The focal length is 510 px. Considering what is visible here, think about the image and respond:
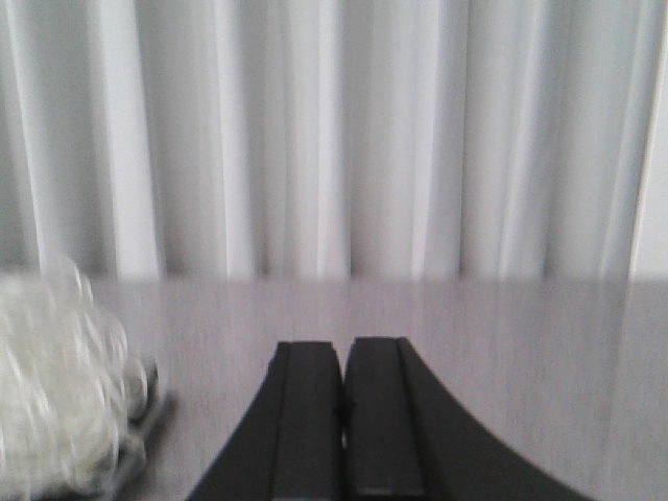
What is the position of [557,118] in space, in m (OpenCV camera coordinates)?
(0.308, -0.163, 0.703)

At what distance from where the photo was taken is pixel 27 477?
286mm

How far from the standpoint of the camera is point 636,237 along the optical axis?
2.356 feet

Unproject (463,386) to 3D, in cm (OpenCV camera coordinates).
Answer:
(11.3, 12.6, 43.9)

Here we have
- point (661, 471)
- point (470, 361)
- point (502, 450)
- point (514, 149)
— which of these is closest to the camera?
point (502, 450)

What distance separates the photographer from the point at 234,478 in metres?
0.068

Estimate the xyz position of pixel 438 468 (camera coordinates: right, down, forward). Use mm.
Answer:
(14, 30, 68)

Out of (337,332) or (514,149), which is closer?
(337,332)

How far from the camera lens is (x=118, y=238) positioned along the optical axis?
0.736 meters

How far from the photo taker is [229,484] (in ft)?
0.218

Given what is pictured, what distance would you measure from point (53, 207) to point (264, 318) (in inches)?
14.11

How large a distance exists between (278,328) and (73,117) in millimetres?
418

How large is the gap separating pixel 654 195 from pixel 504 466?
2.484 feet

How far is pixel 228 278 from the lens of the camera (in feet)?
2.410

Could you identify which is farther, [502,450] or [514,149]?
[514,149]

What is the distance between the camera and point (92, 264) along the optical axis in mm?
757

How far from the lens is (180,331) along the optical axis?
0.556 metres

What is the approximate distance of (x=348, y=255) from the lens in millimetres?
740

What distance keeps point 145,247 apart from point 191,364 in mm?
298

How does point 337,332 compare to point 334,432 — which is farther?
point 337,332

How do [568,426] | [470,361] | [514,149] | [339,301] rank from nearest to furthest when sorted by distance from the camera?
[568,426] < [470,361] < [339,301] < [514,149]

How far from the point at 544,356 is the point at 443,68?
1.252 ft

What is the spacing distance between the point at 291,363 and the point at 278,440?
2.2 cm
